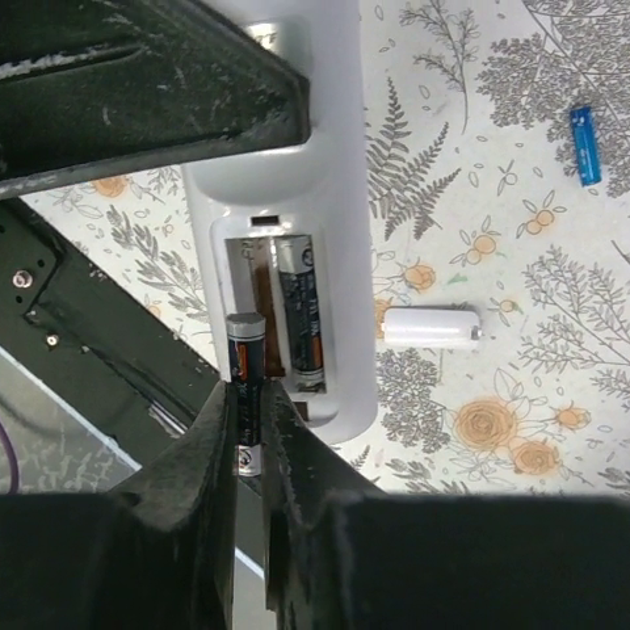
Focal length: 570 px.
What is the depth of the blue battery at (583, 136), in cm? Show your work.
Actual span ≈ 4.2 cm
Edge pixels: (579, 108), (591, 183)
Span in the image = √((591 - 579)² + (183 - 108)²) = 76 px
Depth = focal length · actual span / span in the image = 570 · 4.2 / 76 = 31.5 cm
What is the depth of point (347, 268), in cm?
13.8
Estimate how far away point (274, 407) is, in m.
0.117
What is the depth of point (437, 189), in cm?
34.9
